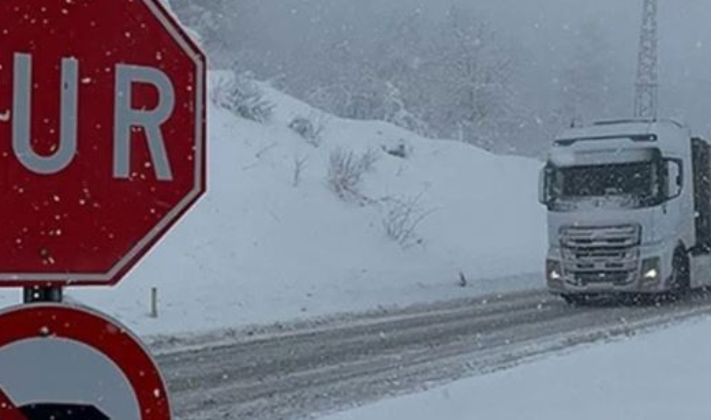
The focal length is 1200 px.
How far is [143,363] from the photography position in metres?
2.42

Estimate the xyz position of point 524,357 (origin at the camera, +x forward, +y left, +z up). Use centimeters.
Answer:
(1479, -208, -182)

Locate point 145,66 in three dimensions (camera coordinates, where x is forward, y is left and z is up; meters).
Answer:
(2.39, 0.42, 0.29)

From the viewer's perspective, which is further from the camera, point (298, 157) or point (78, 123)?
point (298, 157)

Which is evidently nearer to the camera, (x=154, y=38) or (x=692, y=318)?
(x=154, y=38)

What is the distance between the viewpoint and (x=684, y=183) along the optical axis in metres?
24.4

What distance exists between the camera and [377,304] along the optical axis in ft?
80.0

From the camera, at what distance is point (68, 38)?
2332 millimetres

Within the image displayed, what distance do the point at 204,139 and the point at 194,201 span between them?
13 centimetres

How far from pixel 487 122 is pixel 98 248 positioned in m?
63.4

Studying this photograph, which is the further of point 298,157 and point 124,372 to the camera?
point 298,157

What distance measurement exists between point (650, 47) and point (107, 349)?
17122 millimetres

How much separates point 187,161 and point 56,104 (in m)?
0.30

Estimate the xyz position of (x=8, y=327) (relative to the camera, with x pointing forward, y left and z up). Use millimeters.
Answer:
(2319, 678, -231)

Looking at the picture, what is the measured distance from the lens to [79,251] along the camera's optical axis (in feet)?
7.65

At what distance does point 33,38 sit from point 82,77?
12 cm

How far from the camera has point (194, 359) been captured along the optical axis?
14939 millimetres

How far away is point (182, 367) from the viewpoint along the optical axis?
1414 cm

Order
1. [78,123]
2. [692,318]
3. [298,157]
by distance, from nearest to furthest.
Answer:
1. [78,123]
2. [692,318]
3. [298,157]

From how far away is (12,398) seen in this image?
233cm

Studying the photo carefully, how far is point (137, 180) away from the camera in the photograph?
2.38 metres

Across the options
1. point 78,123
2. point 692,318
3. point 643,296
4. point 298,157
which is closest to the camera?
point 78,123

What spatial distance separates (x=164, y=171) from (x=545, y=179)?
22.3 m
